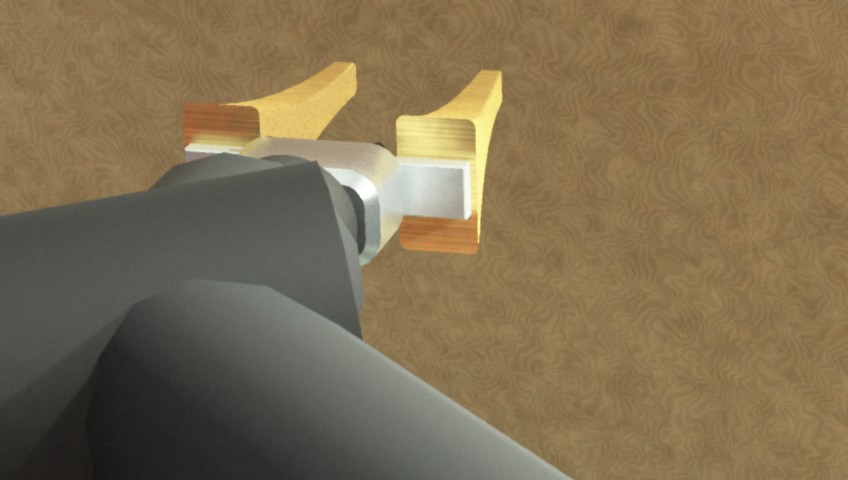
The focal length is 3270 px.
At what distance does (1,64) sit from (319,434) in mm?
612

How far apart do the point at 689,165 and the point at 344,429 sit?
46.8 centimetres

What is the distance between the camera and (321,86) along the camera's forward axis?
3.430ft

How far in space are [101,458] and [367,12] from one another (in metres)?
0.422

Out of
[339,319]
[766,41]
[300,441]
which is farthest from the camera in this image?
[766,41]

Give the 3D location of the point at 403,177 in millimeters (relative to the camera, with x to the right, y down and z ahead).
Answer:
(-6, -19, 968)

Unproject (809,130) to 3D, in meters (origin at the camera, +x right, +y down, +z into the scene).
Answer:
(0.133, -0.038, 1.131)

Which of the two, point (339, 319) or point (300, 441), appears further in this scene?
point (339, 319)

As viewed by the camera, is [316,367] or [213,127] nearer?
[316,367]

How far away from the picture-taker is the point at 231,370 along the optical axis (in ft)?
2.491

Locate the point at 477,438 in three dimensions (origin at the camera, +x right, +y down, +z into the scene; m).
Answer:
(0.012, 0.043, 0.713)

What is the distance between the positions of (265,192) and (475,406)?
0.518 meters

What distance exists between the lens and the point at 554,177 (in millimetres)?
1209

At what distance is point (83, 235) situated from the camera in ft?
2.672

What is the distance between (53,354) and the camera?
31.37 inches

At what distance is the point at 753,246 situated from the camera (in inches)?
46.77

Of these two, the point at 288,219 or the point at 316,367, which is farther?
the point at 288,219

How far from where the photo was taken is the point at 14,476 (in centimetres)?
79.7

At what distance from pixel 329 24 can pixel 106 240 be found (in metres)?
0.399

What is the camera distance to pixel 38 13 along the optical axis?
1.273m

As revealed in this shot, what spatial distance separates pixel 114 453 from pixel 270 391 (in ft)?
0.187

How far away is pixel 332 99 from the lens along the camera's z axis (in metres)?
1.051

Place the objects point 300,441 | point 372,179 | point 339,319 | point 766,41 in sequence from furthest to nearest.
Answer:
point 766,41 → point 372,179 → point 339,319 → point 300,441
